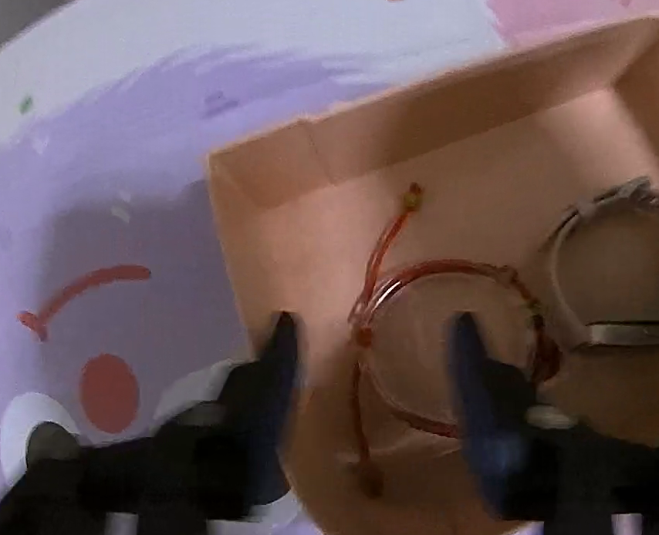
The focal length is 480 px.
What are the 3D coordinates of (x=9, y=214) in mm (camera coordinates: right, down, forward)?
(-178, -23, 220)

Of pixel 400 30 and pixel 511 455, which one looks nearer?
pixel 511 455

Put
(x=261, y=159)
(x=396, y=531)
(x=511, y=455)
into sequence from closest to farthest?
(x=511, y=455), (x=396, y=531), (x=261, y=159)

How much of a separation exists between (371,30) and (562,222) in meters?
0.12

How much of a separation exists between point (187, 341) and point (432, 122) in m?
0.12

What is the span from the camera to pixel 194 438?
7.8cm

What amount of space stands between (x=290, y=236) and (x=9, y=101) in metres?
0.23

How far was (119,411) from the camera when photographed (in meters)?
0.18

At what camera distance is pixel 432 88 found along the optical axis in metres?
0.14

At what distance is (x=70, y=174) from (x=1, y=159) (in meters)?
0.07

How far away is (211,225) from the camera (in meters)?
0.19

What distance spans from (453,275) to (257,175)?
7.4 cm

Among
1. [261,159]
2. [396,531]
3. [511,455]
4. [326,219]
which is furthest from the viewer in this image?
[326,219]

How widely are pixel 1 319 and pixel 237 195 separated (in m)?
0.16

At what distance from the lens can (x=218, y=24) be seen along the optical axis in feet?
0.72

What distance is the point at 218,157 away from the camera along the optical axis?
0.14 m

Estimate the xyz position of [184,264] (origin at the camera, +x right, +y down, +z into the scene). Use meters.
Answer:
(-0.059, 0.000, 0.187)

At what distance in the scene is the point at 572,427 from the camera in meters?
0.07

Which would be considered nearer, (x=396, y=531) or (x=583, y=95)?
(x=396, y=531)

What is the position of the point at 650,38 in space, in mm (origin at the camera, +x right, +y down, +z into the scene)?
(116, -80, 128)

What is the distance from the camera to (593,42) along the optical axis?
132 millimetres

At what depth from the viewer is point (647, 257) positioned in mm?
144
